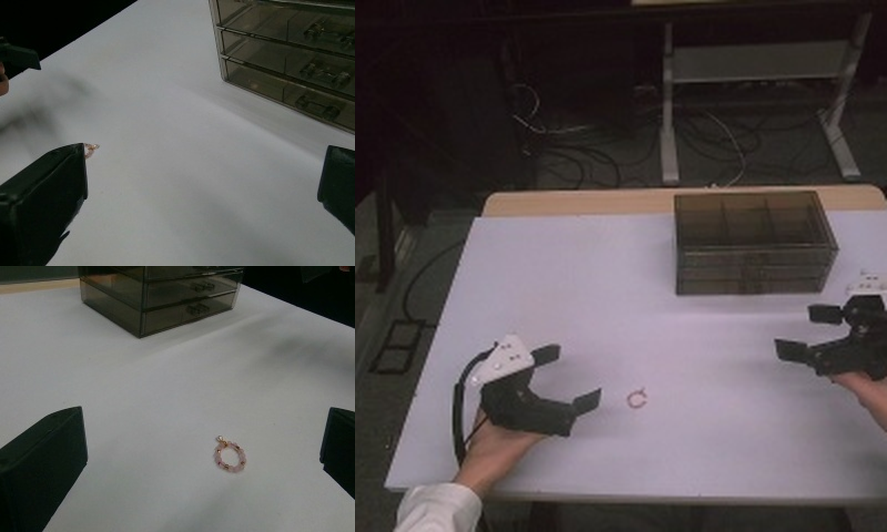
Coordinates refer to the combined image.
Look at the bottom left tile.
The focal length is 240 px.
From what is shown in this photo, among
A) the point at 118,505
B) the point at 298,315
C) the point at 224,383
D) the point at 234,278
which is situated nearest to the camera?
the point at 118,505

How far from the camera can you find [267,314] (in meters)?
0.47

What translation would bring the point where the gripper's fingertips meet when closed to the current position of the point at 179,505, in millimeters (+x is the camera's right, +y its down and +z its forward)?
(-11, 63, 46)

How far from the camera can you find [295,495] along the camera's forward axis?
179 mm

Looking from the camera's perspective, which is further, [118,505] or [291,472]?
[291,472]

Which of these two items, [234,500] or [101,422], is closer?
[234,500]

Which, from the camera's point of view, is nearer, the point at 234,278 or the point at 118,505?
the point at 118,505

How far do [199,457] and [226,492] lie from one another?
34 mm

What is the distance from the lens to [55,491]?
0.07 m

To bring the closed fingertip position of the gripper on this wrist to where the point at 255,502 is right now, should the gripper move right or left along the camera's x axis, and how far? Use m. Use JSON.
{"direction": "right", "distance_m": 0.044}

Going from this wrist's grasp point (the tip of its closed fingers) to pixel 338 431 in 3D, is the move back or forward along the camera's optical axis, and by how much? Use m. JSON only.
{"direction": "back", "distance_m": 0.041}

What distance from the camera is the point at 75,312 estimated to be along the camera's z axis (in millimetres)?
336

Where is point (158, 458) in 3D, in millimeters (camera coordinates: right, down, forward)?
(-15, 45, 184)

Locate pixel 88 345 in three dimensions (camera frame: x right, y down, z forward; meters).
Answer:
(-0.104, -0.063, 0.283)

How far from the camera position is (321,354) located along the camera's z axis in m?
0.38

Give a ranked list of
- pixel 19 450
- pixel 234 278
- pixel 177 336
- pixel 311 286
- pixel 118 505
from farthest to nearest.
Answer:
pixel 311 286, pixel 234 278, pixel 177 336, pixel 118 505, pixel 19 450

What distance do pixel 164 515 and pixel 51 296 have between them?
0.36 m

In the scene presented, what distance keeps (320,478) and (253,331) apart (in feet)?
0.87

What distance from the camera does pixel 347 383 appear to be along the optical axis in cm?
32.2

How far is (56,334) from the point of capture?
11.38 inches

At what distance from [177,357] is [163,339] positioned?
0.04m

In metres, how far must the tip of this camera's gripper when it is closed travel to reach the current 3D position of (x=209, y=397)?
0.14

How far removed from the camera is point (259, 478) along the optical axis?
18.6 cm

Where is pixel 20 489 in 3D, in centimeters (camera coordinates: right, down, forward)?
(-3.6, 2.1, 5.6)

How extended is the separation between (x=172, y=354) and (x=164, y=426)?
120mm

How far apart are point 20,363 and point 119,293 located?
143 millimetres

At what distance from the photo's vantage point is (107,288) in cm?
31.5
